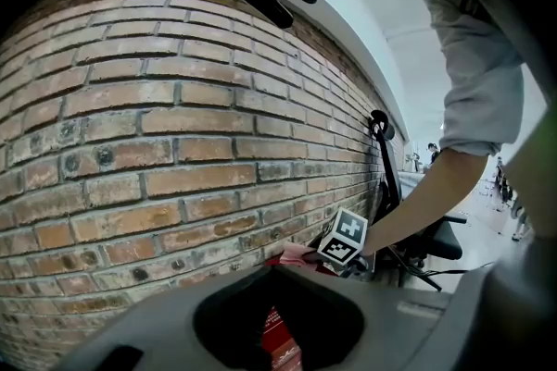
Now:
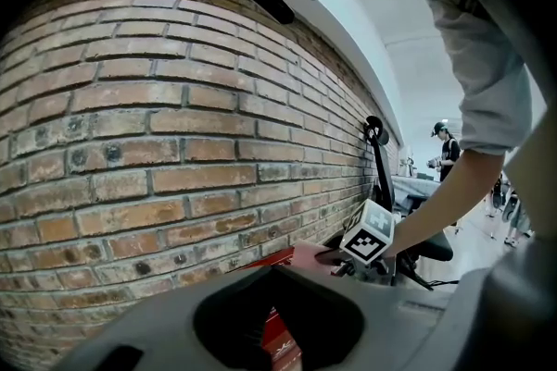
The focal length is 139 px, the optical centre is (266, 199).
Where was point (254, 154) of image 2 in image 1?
[253, 152]
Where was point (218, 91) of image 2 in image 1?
[212, 87]
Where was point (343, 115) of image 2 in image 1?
[347, 109]
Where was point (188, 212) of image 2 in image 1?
[184, 215]
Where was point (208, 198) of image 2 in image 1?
[205, 200]
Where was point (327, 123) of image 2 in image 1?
[331, 118]
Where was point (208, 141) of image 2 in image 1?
[203, 139]
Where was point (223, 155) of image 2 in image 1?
[220, 155]
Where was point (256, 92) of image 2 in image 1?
[253, 87]
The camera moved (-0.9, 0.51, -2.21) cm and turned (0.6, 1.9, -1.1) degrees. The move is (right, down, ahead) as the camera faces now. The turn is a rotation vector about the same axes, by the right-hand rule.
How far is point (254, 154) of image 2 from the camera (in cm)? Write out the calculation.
Same point in image 1: (253, 152)
Lens distortion: small
Without the rotation = (253, 152) rotated by (-0.6, -1.9, 1.1) degrees = (249, 153)
Disparity in x = 249 - 254 = -5 px, too small to triangulate
Depth: about 34.6 cm
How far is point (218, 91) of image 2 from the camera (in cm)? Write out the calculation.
Same point in image 1: (212, 87)
Lens distortion: too large to triangulate
Depth: about 26.0 cm
